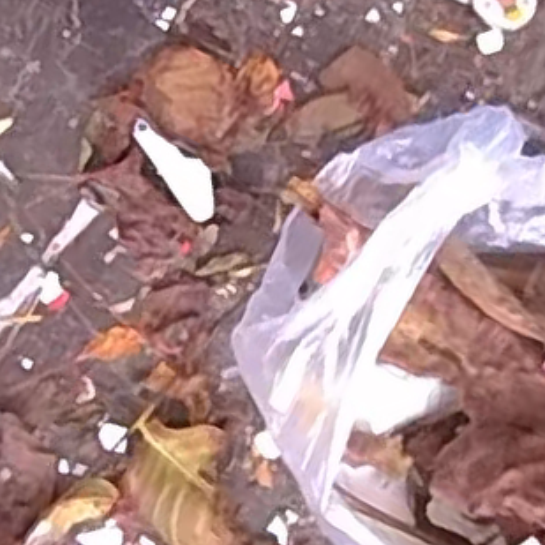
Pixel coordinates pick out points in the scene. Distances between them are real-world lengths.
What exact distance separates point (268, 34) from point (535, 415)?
0.283 m

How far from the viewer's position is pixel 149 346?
521 mm

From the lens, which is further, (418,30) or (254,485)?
(418,30)

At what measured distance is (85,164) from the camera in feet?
1.787

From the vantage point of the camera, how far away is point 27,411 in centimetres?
50.8

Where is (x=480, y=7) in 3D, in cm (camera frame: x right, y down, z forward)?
(11.4, -14.5, 59.0)

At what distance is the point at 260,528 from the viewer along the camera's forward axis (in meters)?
0.505

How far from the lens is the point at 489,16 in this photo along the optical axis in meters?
0.590

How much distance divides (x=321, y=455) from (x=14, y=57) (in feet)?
1.195

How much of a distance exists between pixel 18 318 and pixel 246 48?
19.1 centimetres

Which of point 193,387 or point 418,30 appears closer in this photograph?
point 193,387

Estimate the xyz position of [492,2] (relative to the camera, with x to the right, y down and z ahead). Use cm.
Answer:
(12.0, -14.8, 59.0)

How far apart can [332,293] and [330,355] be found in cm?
1.6

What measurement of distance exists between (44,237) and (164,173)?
69mm

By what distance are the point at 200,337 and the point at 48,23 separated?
7.84 inches

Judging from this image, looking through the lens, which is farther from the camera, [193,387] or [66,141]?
[66,141]

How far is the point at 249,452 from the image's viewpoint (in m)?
0.511

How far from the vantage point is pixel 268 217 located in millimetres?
544

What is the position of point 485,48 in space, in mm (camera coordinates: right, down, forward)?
(115, -122, 587)

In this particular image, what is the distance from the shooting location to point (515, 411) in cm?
38.2

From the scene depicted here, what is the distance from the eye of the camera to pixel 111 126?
55.6 cm
